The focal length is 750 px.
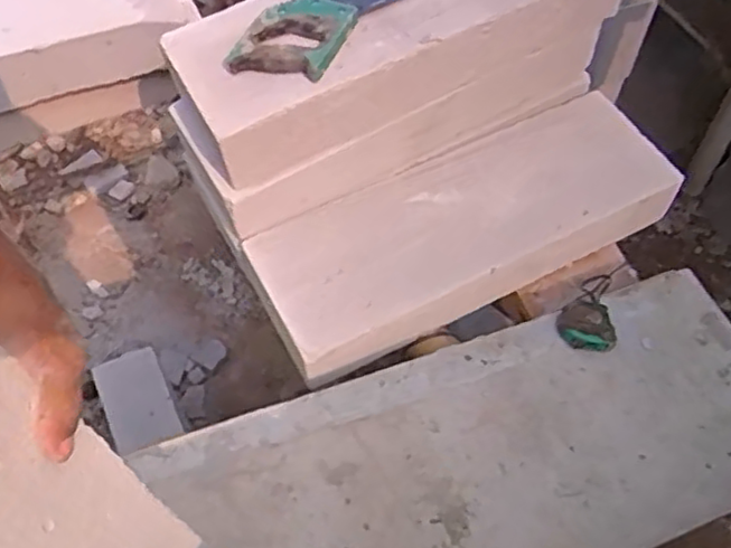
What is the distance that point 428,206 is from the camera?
99.1 centimetres

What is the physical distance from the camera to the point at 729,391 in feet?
2.93

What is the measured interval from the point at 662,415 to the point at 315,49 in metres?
0.58

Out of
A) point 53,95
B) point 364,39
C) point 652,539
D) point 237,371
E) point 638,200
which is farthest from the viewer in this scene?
point 237,371

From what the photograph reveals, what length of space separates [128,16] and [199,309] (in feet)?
5.71

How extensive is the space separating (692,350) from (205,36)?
2.336 ft

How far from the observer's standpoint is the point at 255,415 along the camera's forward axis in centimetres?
85.9

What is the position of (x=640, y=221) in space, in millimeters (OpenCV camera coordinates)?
(382, -72, 1047)

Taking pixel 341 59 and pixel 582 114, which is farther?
pixel 582 114

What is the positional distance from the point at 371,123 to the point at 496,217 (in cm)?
21.2

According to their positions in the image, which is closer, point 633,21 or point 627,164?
point 627,164

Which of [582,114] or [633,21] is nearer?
[582,114]

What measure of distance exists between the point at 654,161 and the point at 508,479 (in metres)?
0.47

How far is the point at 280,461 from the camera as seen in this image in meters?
0.83

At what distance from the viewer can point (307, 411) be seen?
86.3cm

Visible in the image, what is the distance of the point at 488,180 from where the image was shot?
1022 millimetres

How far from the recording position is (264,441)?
0.85 metres

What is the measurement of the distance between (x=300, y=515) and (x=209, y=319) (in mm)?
1979

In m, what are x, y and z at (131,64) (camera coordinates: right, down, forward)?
(-0.342, -0.307, 1.104)

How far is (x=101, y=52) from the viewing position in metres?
1.10

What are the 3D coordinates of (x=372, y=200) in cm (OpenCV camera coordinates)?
(0.9, -9.7, 100.3)

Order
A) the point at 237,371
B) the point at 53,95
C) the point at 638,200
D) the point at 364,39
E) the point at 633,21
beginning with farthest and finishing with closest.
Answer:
the point at 237,371 → the point at 633,21 → the point at 53,95 → the point at 638,200 → the point at 364,39

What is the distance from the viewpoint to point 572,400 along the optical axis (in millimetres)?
880
